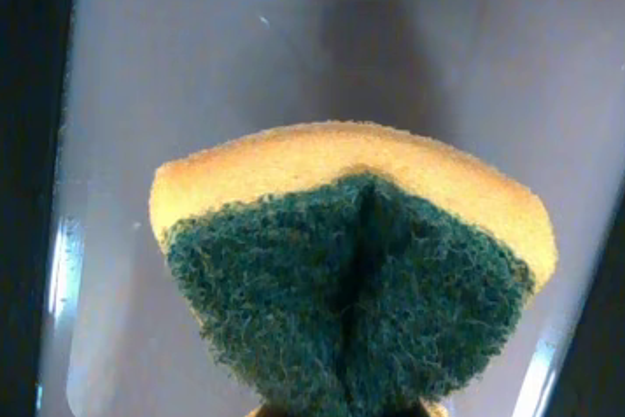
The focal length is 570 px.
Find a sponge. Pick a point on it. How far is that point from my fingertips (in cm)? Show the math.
Where the fingertips would meet: pixel (339, 379), depth ≈ 9.5 cm
Sponge: pixel (361, 249), depth ≈ 8.0 cm
Forward = object depth - fingertip depth = 8.0 - 9.5 = -1.5 cm
Right of the fingertips ≈ 0.3 cm
Down from the fingertips ≈ -2.4 cm
Distance = √(forward² + right² + down²) = √((-1.5)² + 0.3² + (-2.4)²) = 2.8 cm
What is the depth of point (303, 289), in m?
0.077
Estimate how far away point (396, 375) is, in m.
0.076
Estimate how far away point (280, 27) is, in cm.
16.6
